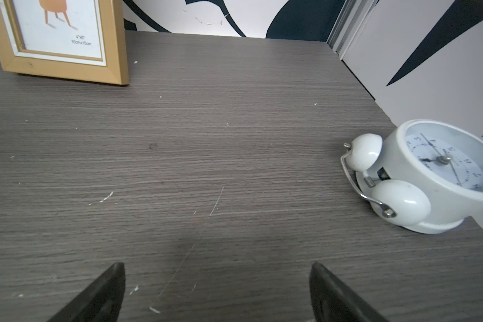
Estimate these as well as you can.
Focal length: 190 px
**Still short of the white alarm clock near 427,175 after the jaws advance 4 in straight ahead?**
no

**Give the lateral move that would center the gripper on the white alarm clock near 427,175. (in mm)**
151 mm right to line up with the white alarm clock near 427,175.

